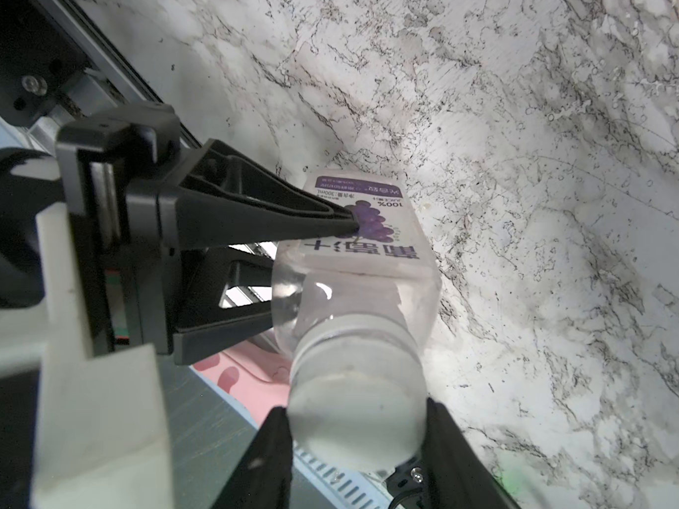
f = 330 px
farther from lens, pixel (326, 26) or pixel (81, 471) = pixel (326, 26)
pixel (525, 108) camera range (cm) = 25.5
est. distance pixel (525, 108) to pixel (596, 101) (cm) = 6.1
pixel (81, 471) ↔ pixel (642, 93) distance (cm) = 38.8
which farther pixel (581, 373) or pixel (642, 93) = pixel (581, 373)
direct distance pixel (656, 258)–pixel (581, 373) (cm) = 12.5
